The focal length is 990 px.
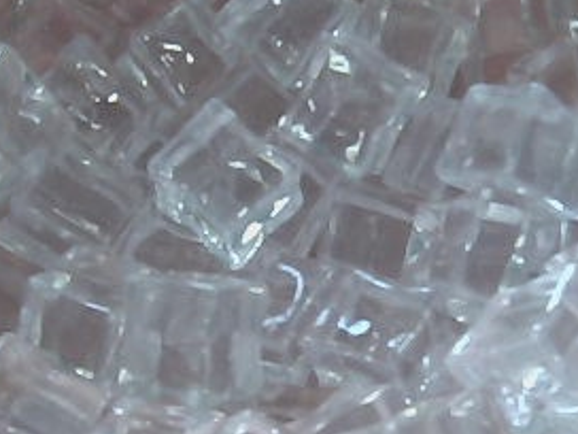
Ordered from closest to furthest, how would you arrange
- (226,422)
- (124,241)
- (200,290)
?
(226,422) < (200,290) < (124,241)

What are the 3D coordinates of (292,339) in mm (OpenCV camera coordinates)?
(1, 25, 202)

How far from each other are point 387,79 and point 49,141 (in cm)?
7.4

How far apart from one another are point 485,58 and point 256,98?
0.056 m

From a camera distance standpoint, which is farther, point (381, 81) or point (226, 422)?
point (381, 81)

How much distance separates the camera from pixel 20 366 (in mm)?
180

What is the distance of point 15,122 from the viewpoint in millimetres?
213

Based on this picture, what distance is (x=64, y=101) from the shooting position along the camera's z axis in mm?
224

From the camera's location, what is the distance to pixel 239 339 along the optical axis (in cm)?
19.3

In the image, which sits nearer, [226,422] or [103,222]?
[226,422]

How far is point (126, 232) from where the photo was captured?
21.6 centimetres

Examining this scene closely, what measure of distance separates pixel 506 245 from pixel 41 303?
92 mm

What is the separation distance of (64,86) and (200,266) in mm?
53

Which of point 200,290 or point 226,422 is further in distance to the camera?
point 200,290

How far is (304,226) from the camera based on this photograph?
214mm

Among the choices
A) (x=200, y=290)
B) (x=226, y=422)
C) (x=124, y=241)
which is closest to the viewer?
(x=226, y=422)

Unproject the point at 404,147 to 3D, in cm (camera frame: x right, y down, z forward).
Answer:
(2.5, -1.5, 21.4)

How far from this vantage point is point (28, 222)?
0.695 feet

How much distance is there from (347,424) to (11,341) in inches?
2.58

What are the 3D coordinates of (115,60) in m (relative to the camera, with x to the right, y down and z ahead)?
(-0.040, -0.036, 0.235)

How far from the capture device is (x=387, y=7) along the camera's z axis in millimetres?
232

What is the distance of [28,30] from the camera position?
233 mm

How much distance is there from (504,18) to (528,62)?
0.012 metres
